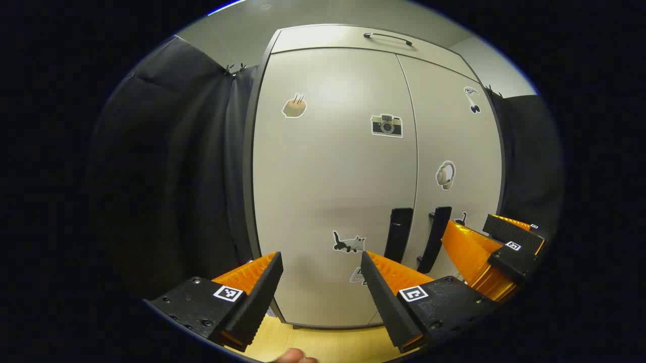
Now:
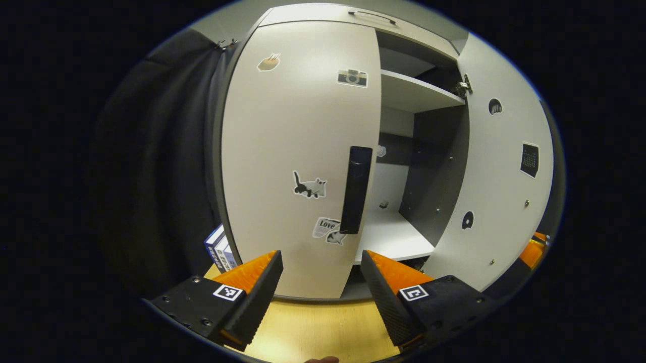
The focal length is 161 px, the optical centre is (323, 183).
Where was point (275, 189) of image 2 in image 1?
[314, 244]
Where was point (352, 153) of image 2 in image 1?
[393, 215]
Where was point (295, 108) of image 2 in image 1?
[332, 163]
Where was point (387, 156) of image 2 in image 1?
hidden
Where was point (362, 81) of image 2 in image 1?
[397, 130]
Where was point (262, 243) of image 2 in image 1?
[297, 288]
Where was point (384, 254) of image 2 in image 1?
hidden
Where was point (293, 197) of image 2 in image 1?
[332, 251]
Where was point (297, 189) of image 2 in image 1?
[336, 246]
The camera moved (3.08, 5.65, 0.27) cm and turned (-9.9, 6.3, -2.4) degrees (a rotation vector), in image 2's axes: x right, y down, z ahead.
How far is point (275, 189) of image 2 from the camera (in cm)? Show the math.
Match in image 1: (314, 244)
Lens distortion: too large to triangulate
Depth by eye ≈ 24.9 cm
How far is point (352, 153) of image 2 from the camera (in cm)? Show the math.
Match in image 1: (393, 215)
Lens distortion: too large to triangulate
Depth by eye ≈ 19.6 cm
